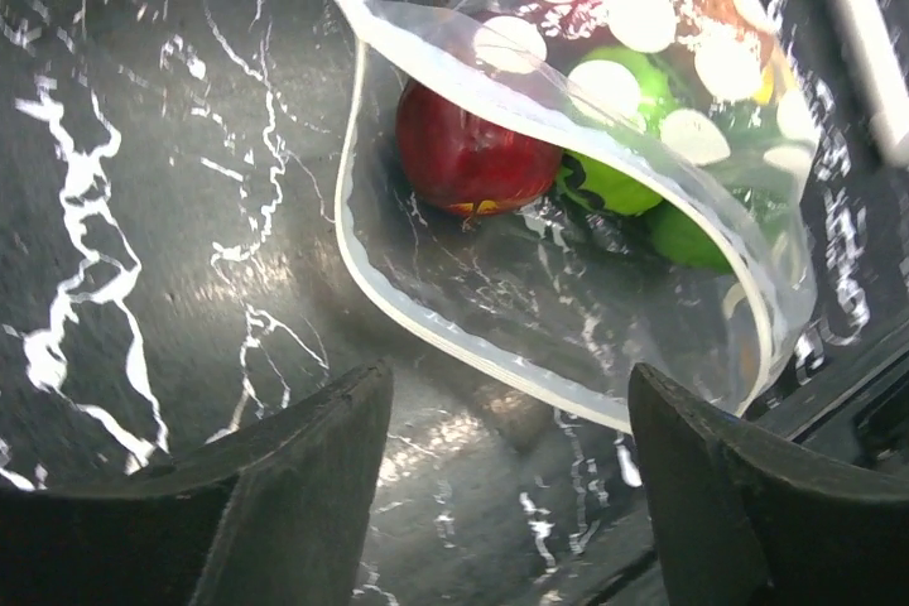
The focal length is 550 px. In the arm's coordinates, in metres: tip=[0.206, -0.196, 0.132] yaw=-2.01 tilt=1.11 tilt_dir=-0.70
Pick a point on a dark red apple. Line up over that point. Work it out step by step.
Dark red apple: pixel (480, 169)
Where the gripper would land: (392, 383)
Error right in the image ≈ 0.015 m
Error up in the image ≈ 0.083 m
Image right, in the arm's axes = (cos(yaw), sin(yaw)) = (cos(-2.01), sin(-2.01)) = (-0.425, -0.905)
Image up, in the arm's axes = (-sin(yaw), cos(yaw)) = (0.905, -0.425)
Move = error right × image right + error up × image up = 0.015 × (-0.425, -0.905) + 0.083 × (0.905, -0.425) = (0.069, -0.049) m
New position = tip + move = (0.206, -0.196) + (0.069, -0.049) = (0.275, -0.245) m
Length of the move = √(0.069² + (-0.049)²) = 0.085 m
Already lined up (within 0.02 m)? 0.085 ≥ 0.02, so no
